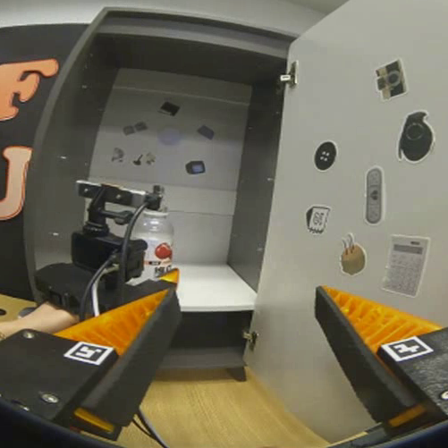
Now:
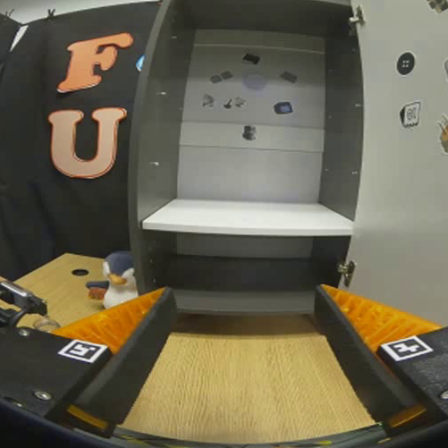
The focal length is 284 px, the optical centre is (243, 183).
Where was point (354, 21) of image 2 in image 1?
[284, 80]
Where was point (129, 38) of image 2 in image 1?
[54, 66]
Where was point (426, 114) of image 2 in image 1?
[332, 225]
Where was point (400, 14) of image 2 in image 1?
[337, 87]
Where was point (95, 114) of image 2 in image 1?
[6, 151]
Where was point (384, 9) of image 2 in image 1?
[321, 74]
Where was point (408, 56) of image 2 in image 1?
[329, 148]
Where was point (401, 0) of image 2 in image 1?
[336, 74]
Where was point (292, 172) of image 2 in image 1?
[199, 234]
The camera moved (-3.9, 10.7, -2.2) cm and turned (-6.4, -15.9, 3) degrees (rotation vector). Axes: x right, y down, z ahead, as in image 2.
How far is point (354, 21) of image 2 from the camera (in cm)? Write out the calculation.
Same point in image 1: (284, 80)
Lens distortion: too large to triangulate
Depth ≈ 47.5 cm
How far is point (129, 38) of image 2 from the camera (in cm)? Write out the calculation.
Same point in image 1: (54, 66)
Lens distortion: too large to triangulate
Depth ≈ 93.6 cm
